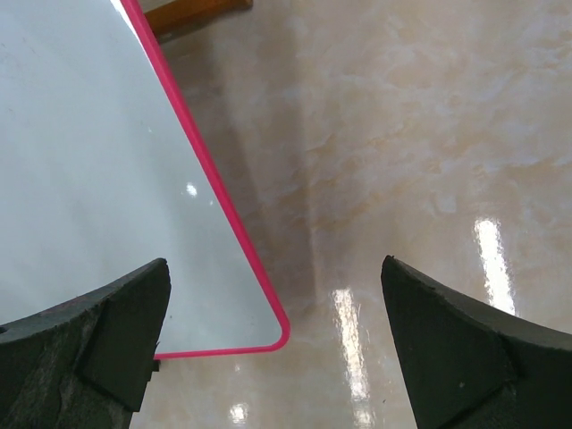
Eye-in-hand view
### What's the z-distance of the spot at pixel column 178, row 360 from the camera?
Roughly 31.9 centimeters

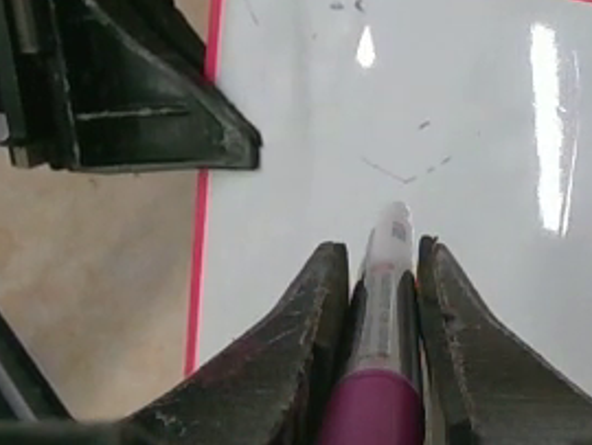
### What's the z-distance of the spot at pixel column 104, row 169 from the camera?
Roughly 36.0 centimeters

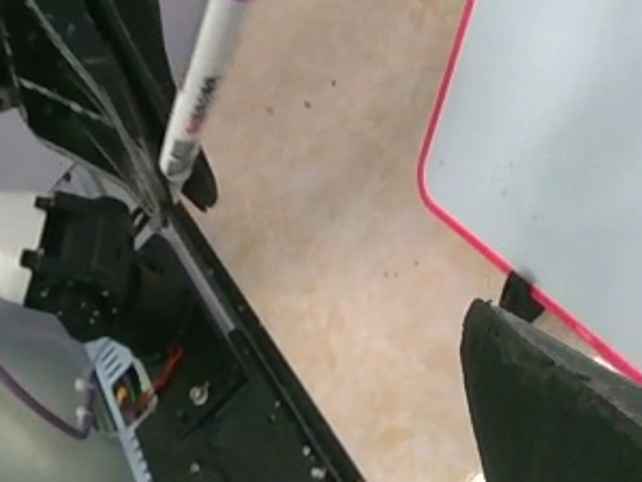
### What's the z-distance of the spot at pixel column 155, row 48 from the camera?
Roughly 25.9 centimeters

